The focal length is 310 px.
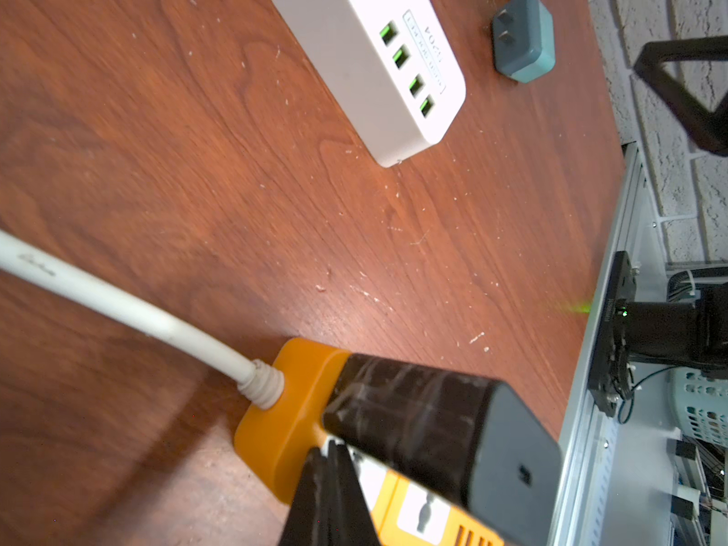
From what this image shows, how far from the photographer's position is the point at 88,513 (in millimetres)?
79

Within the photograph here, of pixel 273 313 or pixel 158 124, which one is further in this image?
pixel 273 313

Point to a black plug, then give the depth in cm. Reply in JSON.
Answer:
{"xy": [442, 425], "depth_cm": 6.5}

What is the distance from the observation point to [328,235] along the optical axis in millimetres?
134

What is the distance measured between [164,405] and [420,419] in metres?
0.081

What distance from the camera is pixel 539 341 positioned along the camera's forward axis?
0.903ft

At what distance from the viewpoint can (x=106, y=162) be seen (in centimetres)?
8.2

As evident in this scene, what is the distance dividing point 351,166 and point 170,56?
0.255 ft

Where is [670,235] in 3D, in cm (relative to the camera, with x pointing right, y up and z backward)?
(59.8, 6.8, -67.4)

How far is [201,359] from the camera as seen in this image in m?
0.091

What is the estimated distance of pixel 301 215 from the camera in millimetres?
125

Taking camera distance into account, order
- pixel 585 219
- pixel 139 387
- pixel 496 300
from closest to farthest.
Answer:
1. pixel 139 387
2. pixel 496 300
3. pixel 585 219

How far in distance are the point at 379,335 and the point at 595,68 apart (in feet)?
1.458

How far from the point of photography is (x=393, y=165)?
0.158 m

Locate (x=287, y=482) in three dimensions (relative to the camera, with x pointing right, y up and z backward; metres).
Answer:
(-0.022, -0.056, -0.085)

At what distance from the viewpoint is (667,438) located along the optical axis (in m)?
0.611

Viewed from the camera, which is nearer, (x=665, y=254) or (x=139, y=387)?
(x=139, y=387)

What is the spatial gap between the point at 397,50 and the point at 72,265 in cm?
13.8

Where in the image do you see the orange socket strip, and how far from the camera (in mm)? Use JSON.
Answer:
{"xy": [272, 425], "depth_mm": 92}
